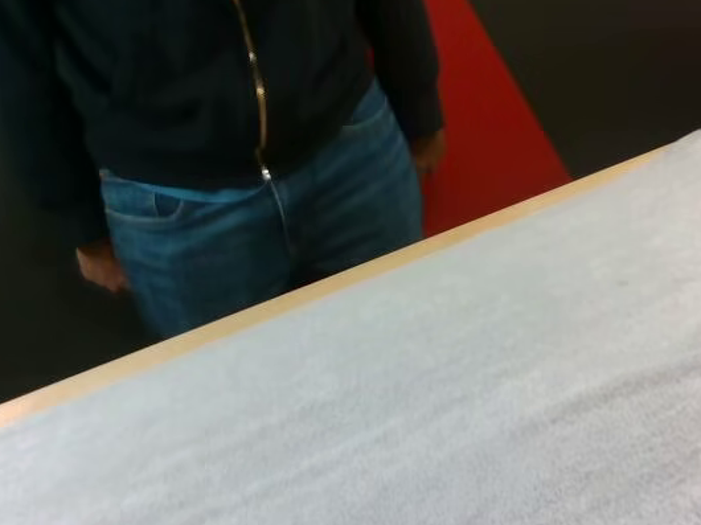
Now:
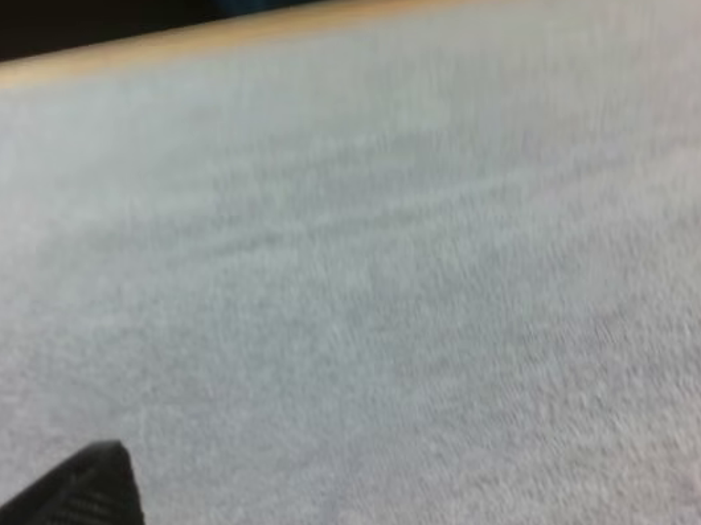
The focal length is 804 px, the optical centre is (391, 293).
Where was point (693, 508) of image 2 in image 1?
out of view
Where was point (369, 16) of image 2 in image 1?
[274, 319]
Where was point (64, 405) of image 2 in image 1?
out of view
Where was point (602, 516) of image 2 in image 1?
out of view
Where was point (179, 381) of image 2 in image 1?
out of view
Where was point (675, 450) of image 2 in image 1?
out of view
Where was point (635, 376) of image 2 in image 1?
out of view
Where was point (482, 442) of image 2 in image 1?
out of view
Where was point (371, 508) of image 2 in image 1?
out of view
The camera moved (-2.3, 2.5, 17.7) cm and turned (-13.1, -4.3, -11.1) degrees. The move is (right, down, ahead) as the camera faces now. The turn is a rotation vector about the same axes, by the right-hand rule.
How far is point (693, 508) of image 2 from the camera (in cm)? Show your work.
Match in image 1: out of view, so can't triangulate
Estimated depth ≈ 30.3 cm
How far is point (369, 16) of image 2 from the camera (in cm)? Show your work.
Match in image 1: (274, 319)
Lens distortion: small
With the camera's turn undone = (274, 319) rotated by (13.1, 4.3, 11.1) degrees = (348, 117)
Disparity in y = 117 − 16 = 101 px
Pixels from centre = 117 − 293 = -176 px
Depth = (focal length × move down − pixels from centre × move ahead) ÷ disparity = (804 × 2.5 − (-176) × 17.7) ÷ 101 = (2010 − (-3115.2)) ÷ 101 = 5125.2 ÷ 101 = 50.7 cm
